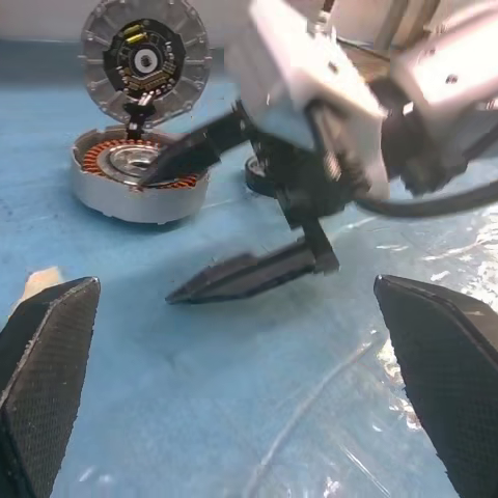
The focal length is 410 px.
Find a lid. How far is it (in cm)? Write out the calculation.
Pixel: (145, 47)
Edge pixels: (83, 63), (210, 63)
Size in the image = 210 − 83 = 127 px
Actual size ≈ 8.7 cm
Distance from the camera = focal length × actual size ÷ size in the image = 410 × 8.7 ÷ 127 = 28.1 cm
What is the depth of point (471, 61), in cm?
16.2
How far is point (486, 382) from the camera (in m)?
0.07
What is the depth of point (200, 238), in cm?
26.8
